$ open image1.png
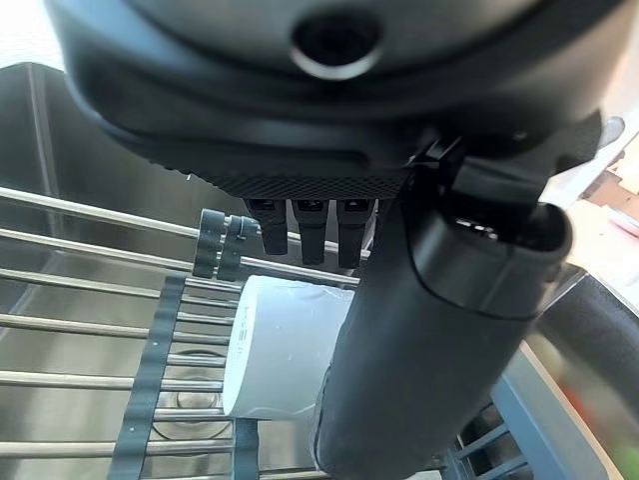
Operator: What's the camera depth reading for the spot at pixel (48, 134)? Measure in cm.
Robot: ~26.6 cm
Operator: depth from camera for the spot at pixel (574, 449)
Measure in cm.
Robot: ~14.5 cm
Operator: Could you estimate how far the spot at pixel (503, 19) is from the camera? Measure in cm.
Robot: ~3.8 cm
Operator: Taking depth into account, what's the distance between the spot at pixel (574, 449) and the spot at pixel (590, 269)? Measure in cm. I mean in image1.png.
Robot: ~38.0 cm
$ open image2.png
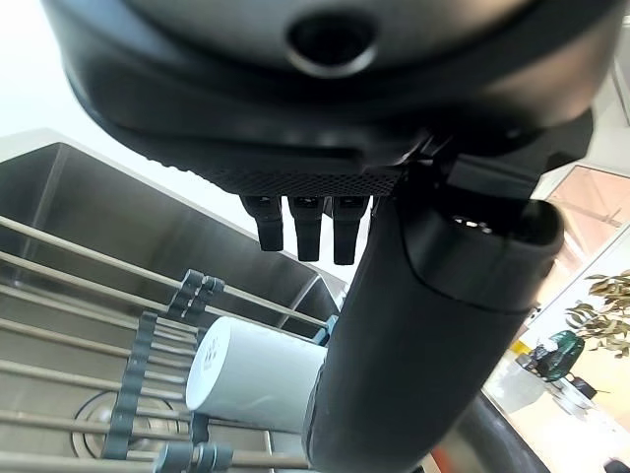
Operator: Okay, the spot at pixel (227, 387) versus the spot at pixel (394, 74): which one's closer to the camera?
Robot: The spot at pixel (394, 74)
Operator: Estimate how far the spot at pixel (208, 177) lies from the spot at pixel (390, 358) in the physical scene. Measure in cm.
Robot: ~6.0 cm
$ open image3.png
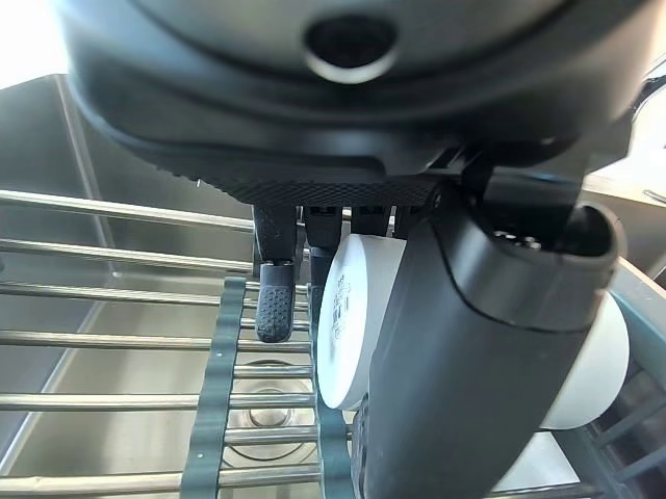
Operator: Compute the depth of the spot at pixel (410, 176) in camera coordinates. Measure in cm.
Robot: ~7.3 cm
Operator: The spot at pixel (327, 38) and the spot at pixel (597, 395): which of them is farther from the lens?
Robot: The spot at pixel (597, 395)
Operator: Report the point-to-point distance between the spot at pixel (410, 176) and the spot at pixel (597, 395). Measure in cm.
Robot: ~10.3 cm
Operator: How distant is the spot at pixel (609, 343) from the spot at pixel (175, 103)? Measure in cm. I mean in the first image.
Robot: ~53.6 cm
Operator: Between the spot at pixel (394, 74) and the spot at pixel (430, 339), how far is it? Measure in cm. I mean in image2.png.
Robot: ~5.0 cm
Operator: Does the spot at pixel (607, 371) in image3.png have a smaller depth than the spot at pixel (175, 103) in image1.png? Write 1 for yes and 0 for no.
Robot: 0
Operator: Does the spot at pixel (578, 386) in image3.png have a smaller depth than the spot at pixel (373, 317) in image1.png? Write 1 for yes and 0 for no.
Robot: 0
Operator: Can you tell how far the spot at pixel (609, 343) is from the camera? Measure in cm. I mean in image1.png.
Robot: ~39.1 cm
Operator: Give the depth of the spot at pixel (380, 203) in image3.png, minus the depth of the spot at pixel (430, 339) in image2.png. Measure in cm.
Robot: 2.8 cm
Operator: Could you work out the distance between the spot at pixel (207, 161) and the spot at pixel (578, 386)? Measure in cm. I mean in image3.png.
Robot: ~12.9 cm
